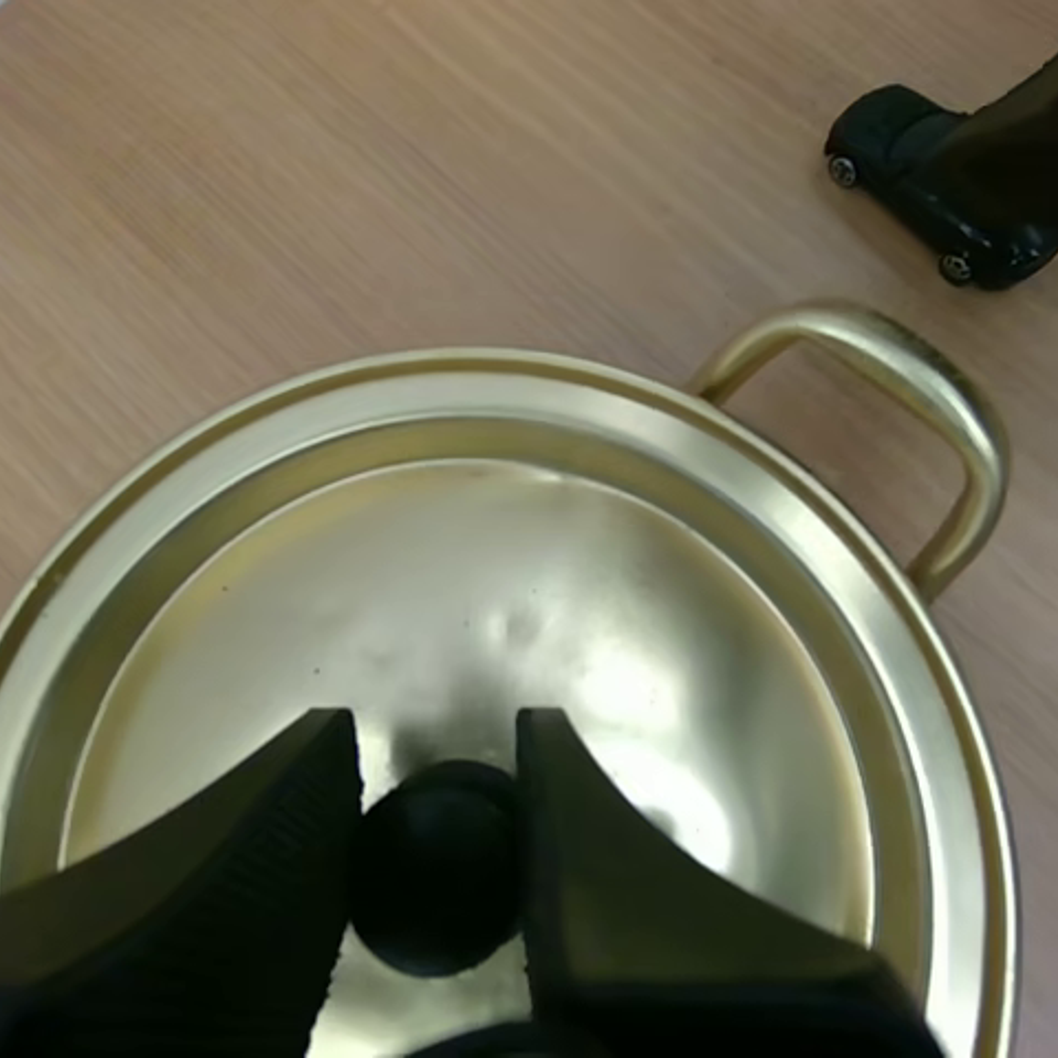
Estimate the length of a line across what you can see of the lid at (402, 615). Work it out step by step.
Real size ≈ 15.9 cm
Endpoints: (40, 570), (965, 687)
Size in the image = sqrt((965 - 40)^2 + (687 - 570)^2) = 932 px
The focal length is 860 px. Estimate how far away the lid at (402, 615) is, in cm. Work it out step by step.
Depth = focal length * real size / size in the image = 860 * 15.9 / 932 = 14.7 cm
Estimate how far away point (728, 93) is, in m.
0.255
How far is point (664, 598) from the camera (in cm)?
15.6
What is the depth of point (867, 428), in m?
0.227
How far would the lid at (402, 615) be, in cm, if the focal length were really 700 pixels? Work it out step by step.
Depth = focal length * real size / size in the image = 700 * 15.9 / 932 = 11.9 cm
